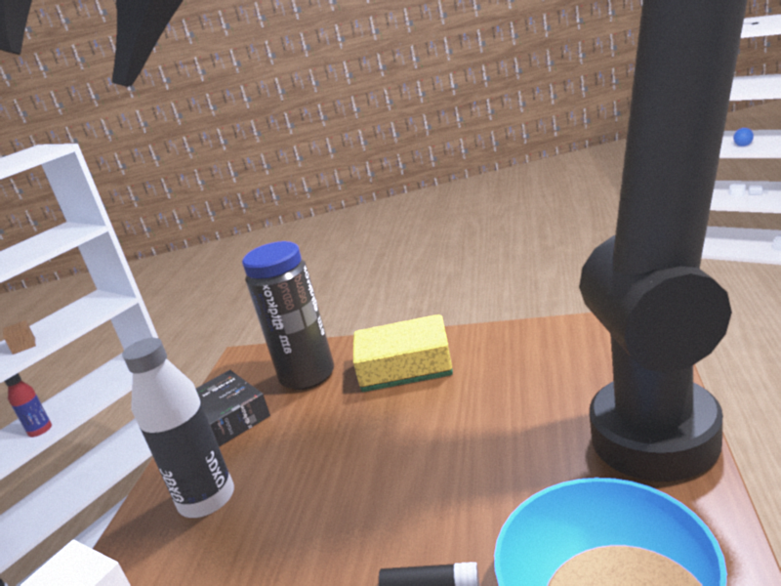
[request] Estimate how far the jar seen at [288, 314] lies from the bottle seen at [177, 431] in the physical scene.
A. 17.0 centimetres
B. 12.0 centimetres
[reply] A
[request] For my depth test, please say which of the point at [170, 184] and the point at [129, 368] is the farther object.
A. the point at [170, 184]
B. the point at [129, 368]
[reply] A
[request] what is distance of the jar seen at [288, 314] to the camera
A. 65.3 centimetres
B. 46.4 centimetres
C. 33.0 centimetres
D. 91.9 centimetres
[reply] A
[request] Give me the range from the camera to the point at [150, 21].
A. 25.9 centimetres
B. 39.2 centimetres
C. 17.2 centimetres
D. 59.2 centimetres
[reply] B
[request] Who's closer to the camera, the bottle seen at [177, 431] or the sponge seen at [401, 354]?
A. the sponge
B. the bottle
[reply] B
